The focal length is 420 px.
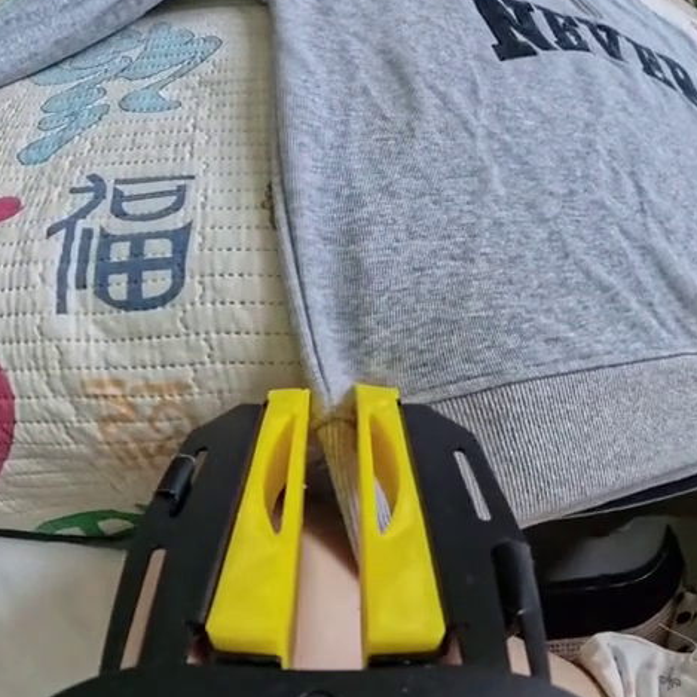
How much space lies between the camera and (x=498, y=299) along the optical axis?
0.762ft

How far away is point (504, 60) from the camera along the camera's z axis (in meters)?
0.32

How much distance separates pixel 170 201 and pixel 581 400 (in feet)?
0.89

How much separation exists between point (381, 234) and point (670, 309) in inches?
8.75

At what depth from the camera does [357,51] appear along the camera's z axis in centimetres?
30.4

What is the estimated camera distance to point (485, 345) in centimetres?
22.1

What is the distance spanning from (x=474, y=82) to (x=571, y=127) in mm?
91

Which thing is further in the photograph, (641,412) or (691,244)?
(691,244)

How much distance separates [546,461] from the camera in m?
0.20

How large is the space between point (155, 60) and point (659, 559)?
31.20 inches

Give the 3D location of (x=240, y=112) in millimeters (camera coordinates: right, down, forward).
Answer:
(-80, -181, 285)

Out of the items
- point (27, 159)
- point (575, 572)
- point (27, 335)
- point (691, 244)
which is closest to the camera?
point (27, 335)

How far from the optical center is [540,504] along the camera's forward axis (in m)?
0.19

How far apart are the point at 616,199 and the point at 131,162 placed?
36.1 centimetres

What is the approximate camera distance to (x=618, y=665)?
10.60 inches

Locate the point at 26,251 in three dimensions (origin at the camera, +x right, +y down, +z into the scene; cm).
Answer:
(-19.7, -6.4, 20.7)

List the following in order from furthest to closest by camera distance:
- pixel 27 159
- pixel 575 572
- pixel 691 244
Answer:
pixel 575 572 → pixel 691 244 → pixel 27 159

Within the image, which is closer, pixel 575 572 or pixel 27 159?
pixel 27 159

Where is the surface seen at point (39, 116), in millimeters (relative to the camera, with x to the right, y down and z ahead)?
(-252, -200, 259)

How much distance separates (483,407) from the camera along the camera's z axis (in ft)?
0.68

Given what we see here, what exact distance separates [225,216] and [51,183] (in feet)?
0.44

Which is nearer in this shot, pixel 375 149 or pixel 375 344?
pixel 375 344

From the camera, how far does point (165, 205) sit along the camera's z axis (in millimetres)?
236
